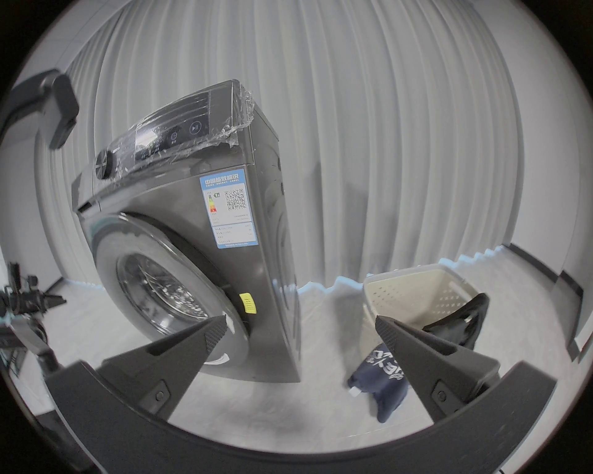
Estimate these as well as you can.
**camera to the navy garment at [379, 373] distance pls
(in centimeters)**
32.1 cm.

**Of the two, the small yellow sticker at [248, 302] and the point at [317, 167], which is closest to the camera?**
Going with the small yellow sticker at [248, 302].

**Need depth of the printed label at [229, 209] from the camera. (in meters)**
The camera is 0.215 m from the printed label at [229, 209].

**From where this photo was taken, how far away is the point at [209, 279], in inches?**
Its depth is about 9.7 in.

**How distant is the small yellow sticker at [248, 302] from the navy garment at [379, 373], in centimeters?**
It's about 40.2 cm.

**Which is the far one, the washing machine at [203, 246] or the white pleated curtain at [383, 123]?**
The white pleated curtain is the more distant one.

